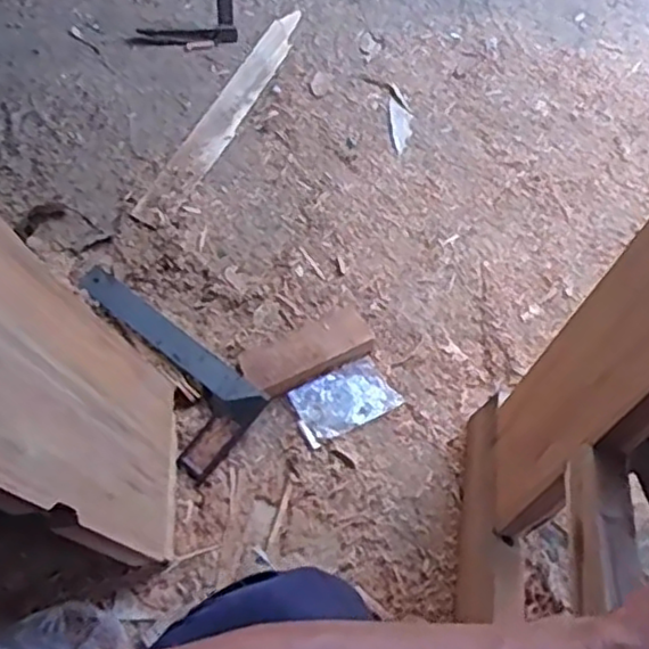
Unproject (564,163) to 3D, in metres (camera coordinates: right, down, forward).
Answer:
(0.410, -0.275, 1.219)

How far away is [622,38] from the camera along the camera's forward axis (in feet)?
4.596

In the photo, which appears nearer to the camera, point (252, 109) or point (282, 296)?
point (282, 296)

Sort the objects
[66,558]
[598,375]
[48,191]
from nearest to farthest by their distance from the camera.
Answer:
[598,375], [66,558], [48,191]

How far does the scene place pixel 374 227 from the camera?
111.6 centimetres

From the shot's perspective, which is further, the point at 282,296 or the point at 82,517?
the point at 282,296

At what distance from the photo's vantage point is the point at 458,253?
110.9 centimetres

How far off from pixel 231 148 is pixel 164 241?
0.199m

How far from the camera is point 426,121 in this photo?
4.062 feet

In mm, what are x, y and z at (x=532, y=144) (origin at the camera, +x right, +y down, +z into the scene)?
(358, -311, 1229)

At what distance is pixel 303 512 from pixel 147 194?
20.97 inches

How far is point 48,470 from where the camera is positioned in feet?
2.099

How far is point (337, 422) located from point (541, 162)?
0.586 m

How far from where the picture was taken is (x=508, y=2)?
141.6cm

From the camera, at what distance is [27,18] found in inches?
50.60

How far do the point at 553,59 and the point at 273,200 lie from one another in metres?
0.638

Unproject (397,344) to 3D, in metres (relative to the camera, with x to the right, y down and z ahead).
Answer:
(0.103, 0.026, 1.030)

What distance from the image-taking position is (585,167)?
122.2 cm

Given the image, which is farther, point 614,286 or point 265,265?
point 265,265

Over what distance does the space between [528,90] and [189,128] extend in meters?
0.613

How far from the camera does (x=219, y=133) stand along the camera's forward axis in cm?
117.5

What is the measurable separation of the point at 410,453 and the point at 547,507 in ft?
0.856

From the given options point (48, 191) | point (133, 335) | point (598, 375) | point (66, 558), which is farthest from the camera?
point (48, 191)
